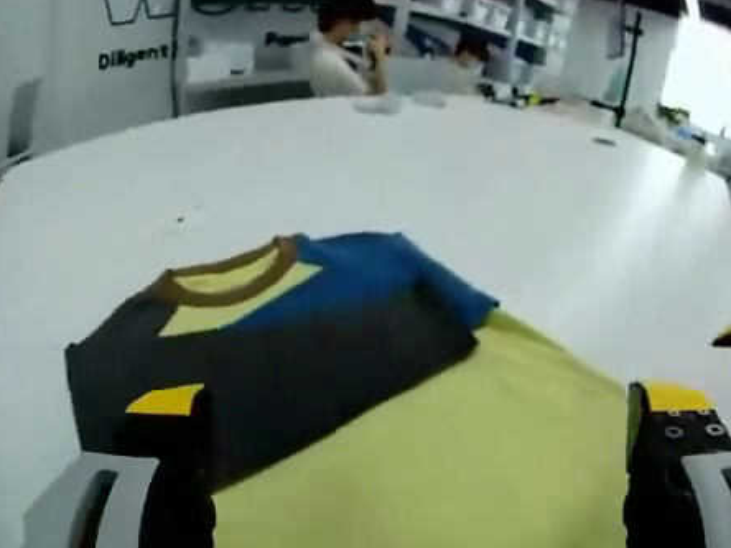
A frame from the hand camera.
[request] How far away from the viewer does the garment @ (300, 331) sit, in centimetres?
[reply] 25.7 cm
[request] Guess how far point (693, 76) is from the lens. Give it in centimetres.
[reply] 278.3 cm
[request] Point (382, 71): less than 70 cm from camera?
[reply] no
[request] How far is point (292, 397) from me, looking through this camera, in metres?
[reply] 0.212 m
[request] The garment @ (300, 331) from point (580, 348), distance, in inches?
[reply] 9.0 in
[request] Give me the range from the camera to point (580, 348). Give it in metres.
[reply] 0.253 m
